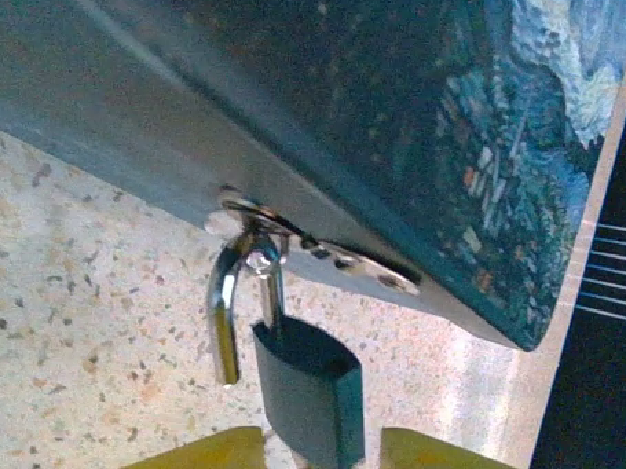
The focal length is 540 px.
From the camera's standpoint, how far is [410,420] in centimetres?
27.8

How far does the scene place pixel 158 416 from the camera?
0.449 feet

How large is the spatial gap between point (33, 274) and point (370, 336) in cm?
14.7

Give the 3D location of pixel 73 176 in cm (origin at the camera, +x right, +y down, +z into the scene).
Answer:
(-4.8, -1.1, 10.7)

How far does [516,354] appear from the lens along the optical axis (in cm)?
44.2

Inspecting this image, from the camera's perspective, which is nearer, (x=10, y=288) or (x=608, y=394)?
(x=10, y=288)

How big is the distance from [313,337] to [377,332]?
135mm

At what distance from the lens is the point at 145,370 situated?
0.131 m

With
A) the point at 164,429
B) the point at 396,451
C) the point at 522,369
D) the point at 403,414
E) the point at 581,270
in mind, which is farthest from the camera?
the point at 581,270

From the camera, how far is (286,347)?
0.316ft

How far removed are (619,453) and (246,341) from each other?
629 mm

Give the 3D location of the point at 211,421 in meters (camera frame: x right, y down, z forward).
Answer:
(-0.030, 0.055, 0.153)

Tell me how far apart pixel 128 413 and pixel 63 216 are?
0.052 m

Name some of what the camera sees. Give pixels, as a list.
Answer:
- blue padlock (307, 391)

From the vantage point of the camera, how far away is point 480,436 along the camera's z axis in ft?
1.314

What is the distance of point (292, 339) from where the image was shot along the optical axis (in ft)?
0.320

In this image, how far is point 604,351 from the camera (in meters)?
0.647

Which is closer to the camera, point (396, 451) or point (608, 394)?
point (396, 451)
